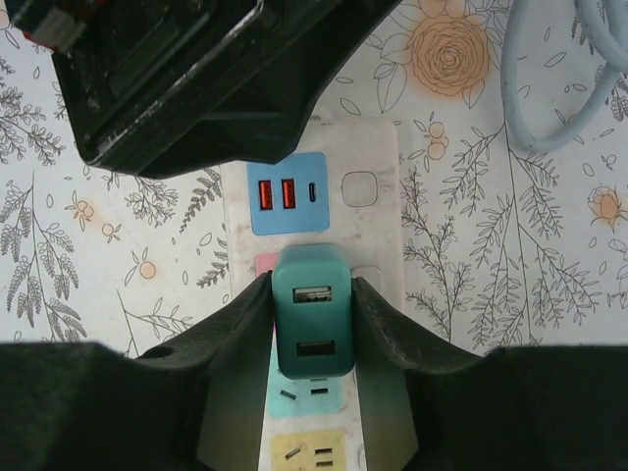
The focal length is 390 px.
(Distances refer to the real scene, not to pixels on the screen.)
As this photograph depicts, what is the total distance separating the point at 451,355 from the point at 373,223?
100 mm

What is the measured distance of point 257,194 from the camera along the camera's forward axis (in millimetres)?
166

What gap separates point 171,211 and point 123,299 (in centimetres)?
5.2

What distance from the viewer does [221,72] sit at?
0.231ft

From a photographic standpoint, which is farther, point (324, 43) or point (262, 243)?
point (262, 243)

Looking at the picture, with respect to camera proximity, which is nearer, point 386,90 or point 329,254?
point 329,254

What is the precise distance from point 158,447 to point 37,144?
7.64 inches

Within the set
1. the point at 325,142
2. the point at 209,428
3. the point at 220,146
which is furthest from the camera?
the point at 325,142

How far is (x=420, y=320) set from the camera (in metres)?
0.208

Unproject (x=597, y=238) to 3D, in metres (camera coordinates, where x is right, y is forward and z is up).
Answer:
(0.155, 0.211, -0.003)

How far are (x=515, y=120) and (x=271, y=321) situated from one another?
162 millimetres

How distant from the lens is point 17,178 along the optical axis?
188 millimetres

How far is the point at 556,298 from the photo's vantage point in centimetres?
21.2

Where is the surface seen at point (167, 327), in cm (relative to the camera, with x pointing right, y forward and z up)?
(-7.7, 19.9, -4.8)

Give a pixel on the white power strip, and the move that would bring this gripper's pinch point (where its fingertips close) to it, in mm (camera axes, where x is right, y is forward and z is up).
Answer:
(378,196), offset (29, 20, 35)

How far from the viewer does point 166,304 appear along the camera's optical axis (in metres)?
0.198

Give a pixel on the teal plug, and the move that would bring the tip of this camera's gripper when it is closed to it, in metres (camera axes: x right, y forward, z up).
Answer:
(312, 325), offset (0.001, -0.023, -0.011)

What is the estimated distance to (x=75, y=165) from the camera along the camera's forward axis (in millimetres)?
189

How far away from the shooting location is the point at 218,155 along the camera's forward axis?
0.388 feet
